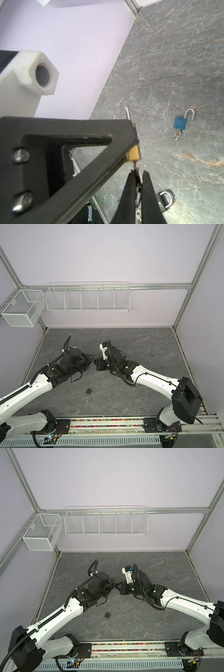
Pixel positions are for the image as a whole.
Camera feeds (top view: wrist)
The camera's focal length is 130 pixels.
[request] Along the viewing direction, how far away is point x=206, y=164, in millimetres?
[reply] The depth is 209mm.
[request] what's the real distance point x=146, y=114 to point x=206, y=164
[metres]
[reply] 0.189m or so.
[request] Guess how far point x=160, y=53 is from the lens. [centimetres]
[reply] Depth: 38.4cm.
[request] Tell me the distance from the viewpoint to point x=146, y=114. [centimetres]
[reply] Looks like 35.8cm.
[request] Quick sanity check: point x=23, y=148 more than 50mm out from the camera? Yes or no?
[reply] yes
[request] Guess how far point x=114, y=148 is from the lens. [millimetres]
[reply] It's roughly 80mm from the lens.
